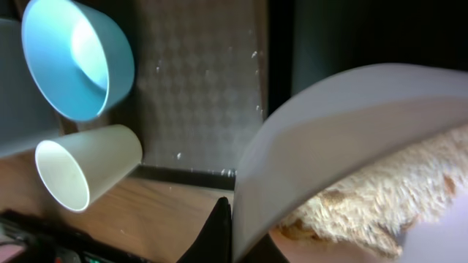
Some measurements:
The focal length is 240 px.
Depth comparison of the light blue bowl located at column 77, row 50 and the small white cup located at column 86, row 160: the farther is the light blue bowl.
The small white cup located at column 86, row 160 is approximately 6.6 cm in width.
A straight line from the small white cup located at column 86, row 160 to the light blue bowl located at column 77, row 50 would be 14.2 cm long.
